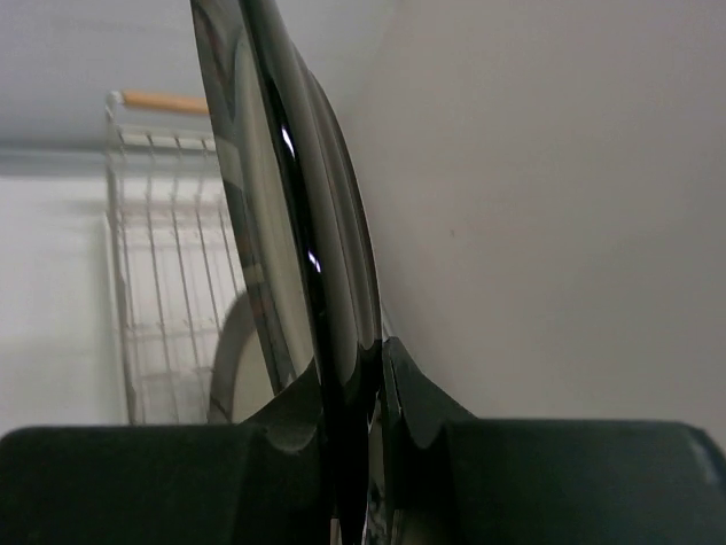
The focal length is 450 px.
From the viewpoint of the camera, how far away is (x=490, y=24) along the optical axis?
1.484 feet

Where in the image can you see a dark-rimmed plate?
[283,203]

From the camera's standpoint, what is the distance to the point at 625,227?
363 mm

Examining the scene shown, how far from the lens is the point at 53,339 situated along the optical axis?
42.5cm

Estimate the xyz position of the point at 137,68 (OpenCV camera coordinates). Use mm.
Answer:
(-254, -230, 509)

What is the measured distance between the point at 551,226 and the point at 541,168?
0.056m

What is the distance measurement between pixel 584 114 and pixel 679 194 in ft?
0.343

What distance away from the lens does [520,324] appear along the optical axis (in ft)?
1.511

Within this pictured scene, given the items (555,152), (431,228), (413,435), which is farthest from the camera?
(431,228)

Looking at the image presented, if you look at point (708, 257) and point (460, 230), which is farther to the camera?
point (460, 230)

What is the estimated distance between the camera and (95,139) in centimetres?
55.7

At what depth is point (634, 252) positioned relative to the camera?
0.359 metres

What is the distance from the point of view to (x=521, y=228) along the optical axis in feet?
1.467

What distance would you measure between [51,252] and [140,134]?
16.2cm

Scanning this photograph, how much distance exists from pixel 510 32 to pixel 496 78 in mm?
42

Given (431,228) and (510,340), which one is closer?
(510,340)

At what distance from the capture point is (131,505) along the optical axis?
0.030 meters

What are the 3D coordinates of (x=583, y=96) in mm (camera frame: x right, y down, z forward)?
(188, -150, 381)
